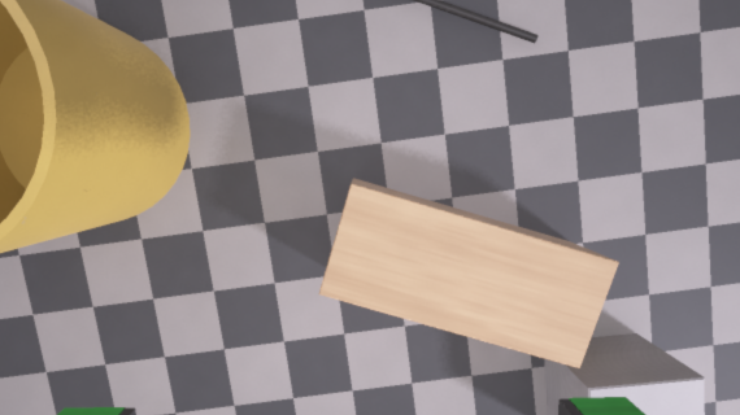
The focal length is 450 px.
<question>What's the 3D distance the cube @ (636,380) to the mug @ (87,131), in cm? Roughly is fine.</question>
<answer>20 cm.</answer>
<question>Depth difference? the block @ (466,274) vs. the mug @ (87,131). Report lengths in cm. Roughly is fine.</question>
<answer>4 cm.</answer>
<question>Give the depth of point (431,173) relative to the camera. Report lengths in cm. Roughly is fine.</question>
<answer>20 cm.</answer>
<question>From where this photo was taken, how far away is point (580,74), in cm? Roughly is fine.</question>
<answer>20 cm.</answer>
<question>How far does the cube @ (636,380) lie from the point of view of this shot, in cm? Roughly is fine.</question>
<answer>17 cm.</answer>
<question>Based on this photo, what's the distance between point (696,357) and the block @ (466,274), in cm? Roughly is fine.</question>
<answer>13 cm.</answer>
